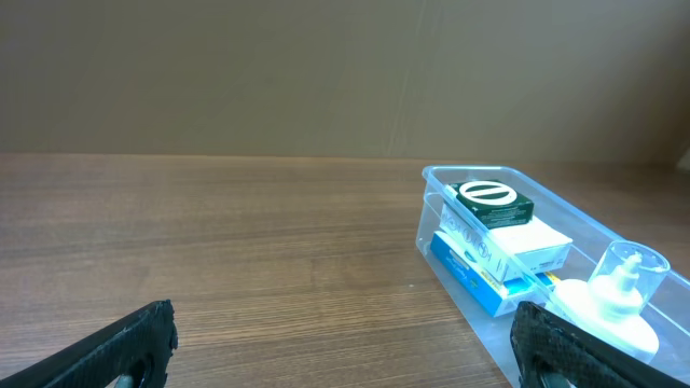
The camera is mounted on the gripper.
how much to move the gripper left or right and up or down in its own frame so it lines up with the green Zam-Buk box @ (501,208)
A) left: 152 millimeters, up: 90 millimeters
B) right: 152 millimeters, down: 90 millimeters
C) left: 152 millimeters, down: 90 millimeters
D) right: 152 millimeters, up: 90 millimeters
B) right: 152 millimeters, down: 90 millimeters
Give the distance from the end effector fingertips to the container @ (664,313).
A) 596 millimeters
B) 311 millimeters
B) 311 millimeters
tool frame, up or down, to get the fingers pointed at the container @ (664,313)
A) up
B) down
B) down
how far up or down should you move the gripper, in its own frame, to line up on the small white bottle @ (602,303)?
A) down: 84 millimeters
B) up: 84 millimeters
A) down: 84 millimeters
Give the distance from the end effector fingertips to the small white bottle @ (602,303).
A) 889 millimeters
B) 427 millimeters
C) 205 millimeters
C) 205 millimeters
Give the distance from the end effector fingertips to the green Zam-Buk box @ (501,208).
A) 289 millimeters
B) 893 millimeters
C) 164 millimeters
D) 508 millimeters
A) 289 millimeters
